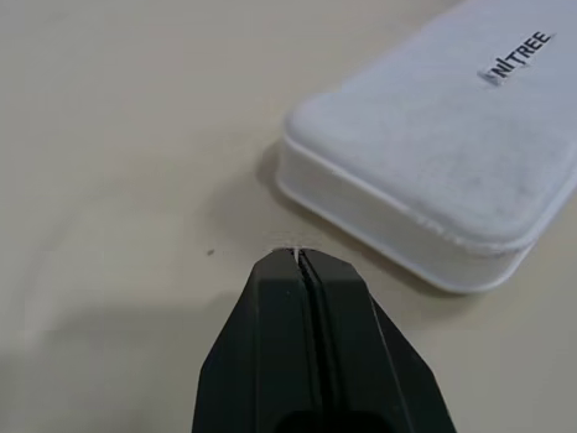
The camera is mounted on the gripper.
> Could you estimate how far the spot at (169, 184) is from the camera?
6.1 inches
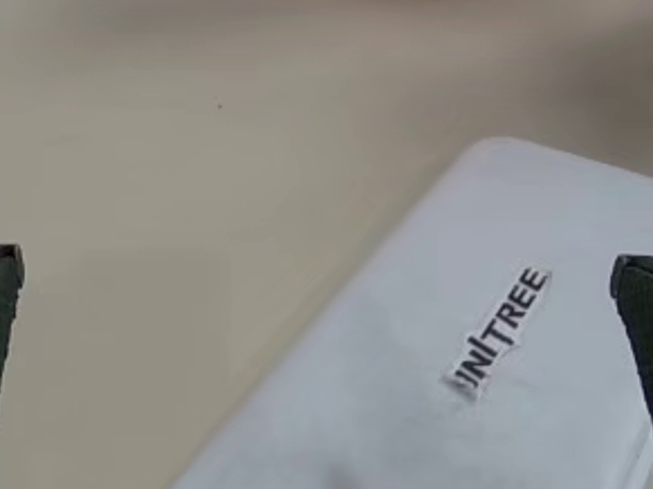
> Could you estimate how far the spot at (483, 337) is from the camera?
7.9 inches
